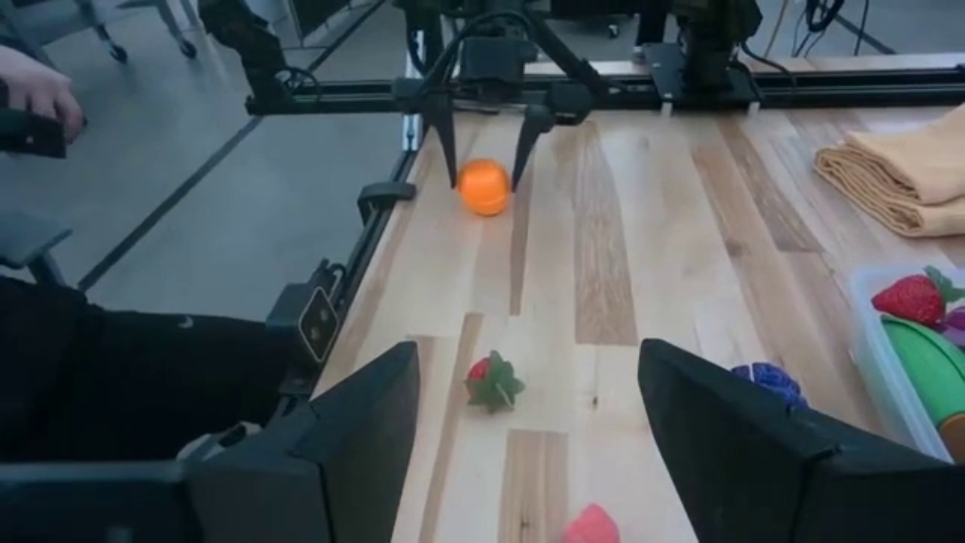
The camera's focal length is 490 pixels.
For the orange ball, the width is 2 inches.
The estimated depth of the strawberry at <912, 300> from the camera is 12 inches.
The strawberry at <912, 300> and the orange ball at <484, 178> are 13 inches apart.
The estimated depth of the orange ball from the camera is 19 inches.
